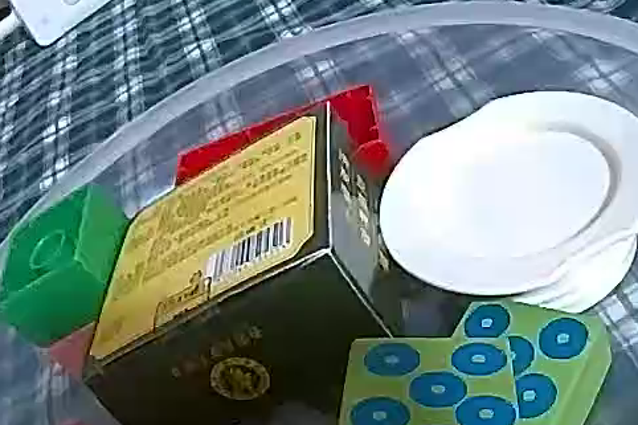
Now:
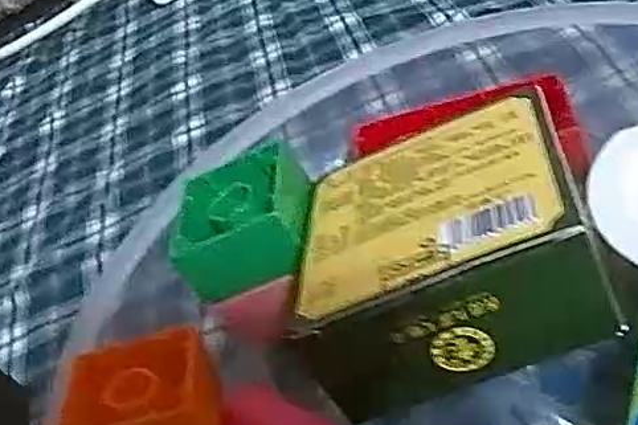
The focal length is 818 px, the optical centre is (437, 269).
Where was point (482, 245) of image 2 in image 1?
[238, 275]
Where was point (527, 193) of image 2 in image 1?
[287, 218]
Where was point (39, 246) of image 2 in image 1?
out of view
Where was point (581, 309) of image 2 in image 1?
[350, 331]
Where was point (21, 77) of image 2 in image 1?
out of view
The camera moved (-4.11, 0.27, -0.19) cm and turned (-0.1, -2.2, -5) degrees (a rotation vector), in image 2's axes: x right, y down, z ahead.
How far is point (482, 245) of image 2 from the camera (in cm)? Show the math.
Match in image 1: (238, 275)
Lens distortion: small
Corrected for the turn = (238, 275) rotated by (0.1, 2.2, 5) degrees = (271, 258)
Shift in x = 271 − 482 = -211 px
Pixels from centre = 271 − 437 = -166 px
Depth = (focal length × move right − pixels from centre × move ahead) / shift = (818 × (-4.11) − (-166) × (-0.19)) / (-211) = (-3361.98 − 31.54) / (-211) = -3393.52 / (-211) = 16.1 cm
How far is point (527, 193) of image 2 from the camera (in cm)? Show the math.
Match in image 1: (287, 218)
Lens distortion: small
Corrected for the turn = (287, 218) rotated by (0.1, 2.2, 5) degrees = (324, 205)
Shift in x = 324 − 527 = -203 px
Pixels from centre = 324 − 437 = -113 px
Depth = (focal length × move right − pixels from centre × move ahead) / shift = (818 × (-4.11) − (-113) × (-0.19)) / (-203) = (-3361.98 − 21.47) / (-203) = -3383.45 / (-203) = 16.7 cm
